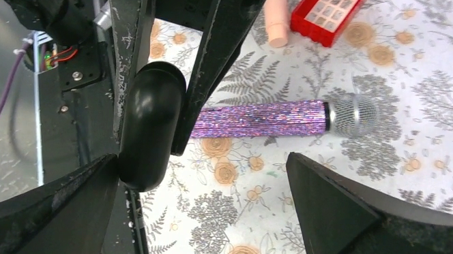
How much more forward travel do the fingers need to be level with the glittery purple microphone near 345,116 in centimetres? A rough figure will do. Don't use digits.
Thirteen centimetres

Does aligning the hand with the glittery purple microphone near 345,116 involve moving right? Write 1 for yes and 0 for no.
1

